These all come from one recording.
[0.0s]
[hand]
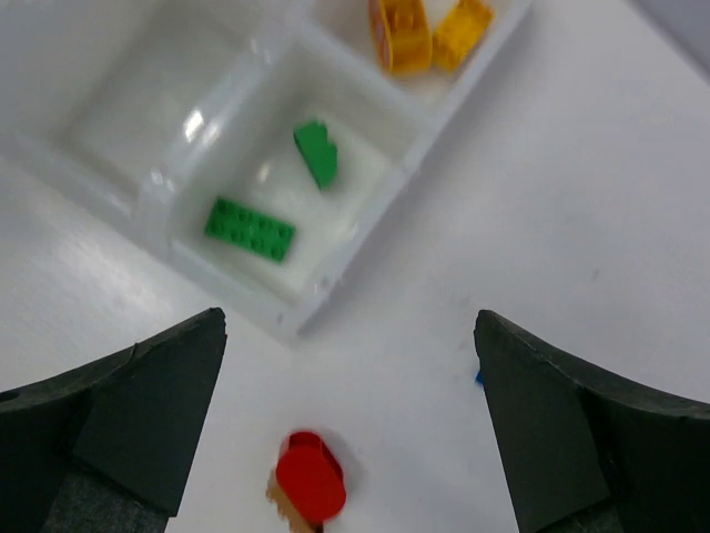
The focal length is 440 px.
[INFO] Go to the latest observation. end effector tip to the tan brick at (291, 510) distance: 24.2 cm
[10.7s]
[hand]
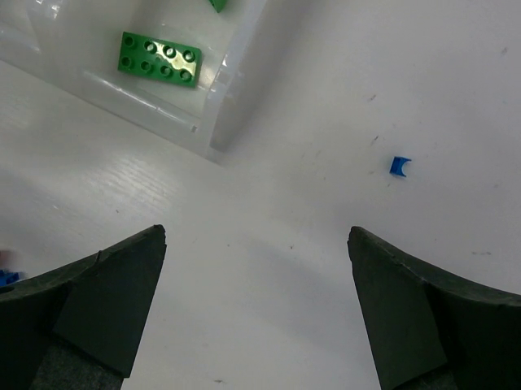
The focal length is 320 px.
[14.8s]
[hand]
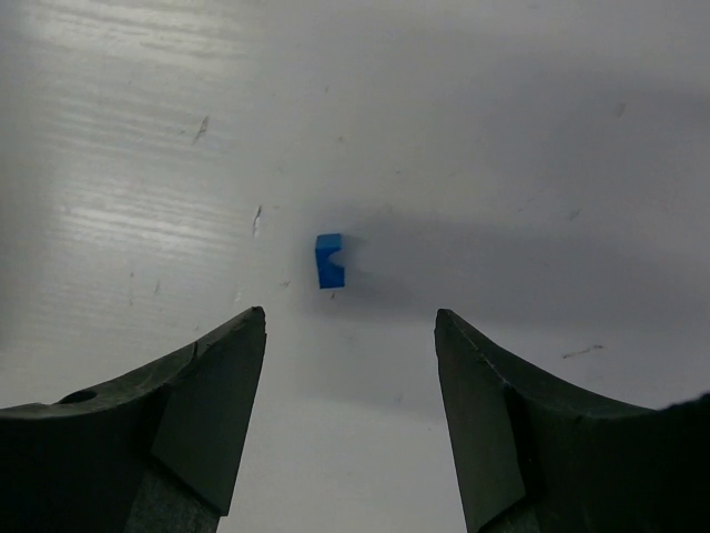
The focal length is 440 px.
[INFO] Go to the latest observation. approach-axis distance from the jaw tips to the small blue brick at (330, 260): 2.9 cm
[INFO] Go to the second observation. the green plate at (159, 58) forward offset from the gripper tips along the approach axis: 17.0 cm
